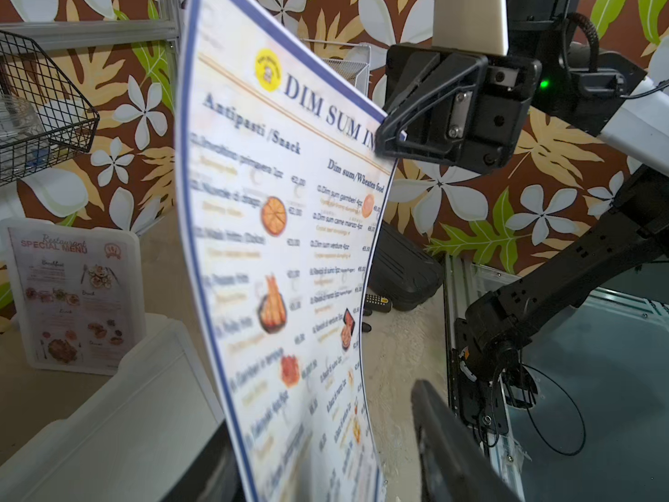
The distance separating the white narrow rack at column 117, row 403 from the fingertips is 27.5 cm.
